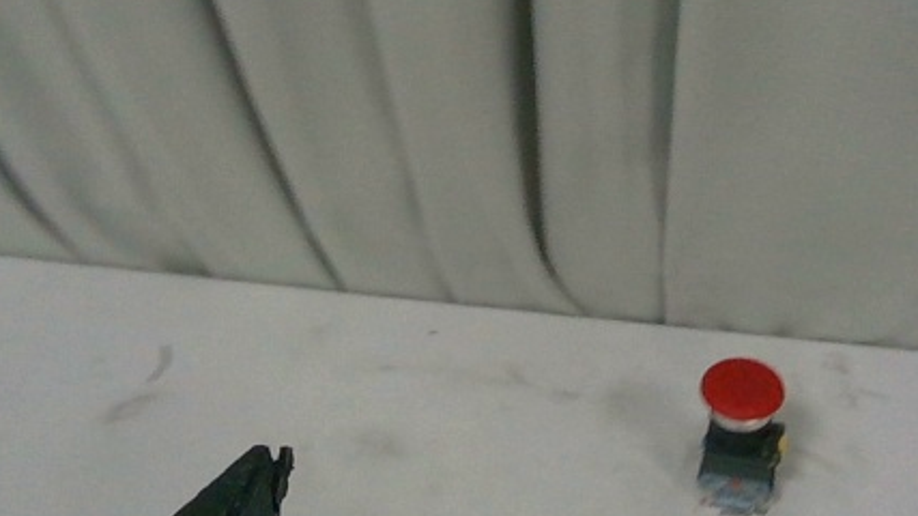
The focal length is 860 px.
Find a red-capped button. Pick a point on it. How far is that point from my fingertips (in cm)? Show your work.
Where the fingertips would meet: pixel (595, 450), depth ≈ 10.0 cm
Red-capped button: pixel (738, 388), depth ≈ 39.3 cm
Forward = object depth - fingertip depth = 39.3 - 10.0 = 29.3 cm
Right of the fingertips ≈ 8.9 cm
Down from the fingertips ≈ 3.7 cm
Straight-line distance = √(forward² + right² + down²) = √(29.3² + 8.9² + 3.7²) = 30.8 cm
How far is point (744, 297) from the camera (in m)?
0.498
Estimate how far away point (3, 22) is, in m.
0.509
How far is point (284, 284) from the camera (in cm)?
61.4
